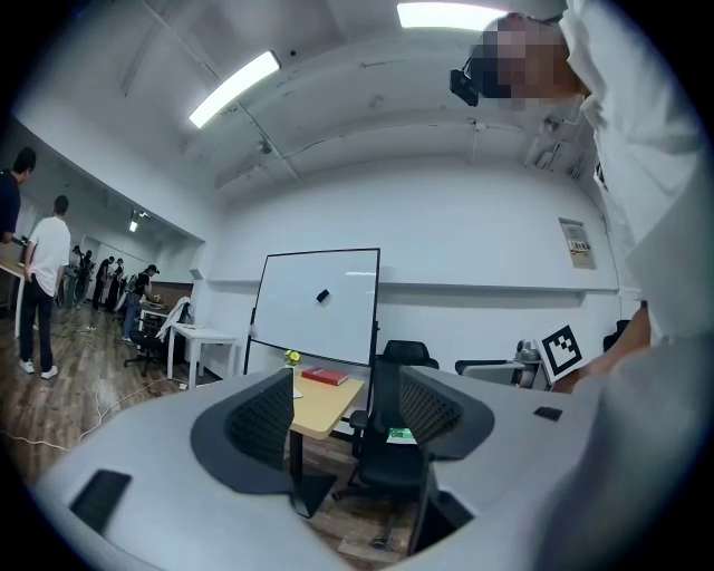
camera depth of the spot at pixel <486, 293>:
125.8 centimetres
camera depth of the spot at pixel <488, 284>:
116.4 centimetres
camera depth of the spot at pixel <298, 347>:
132.2 centimetres
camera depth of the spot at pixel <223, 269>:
224.4 centimetres
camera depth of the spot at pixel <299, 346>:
132.2 centimetres
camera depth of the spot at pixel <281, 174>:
220.8 centimetres
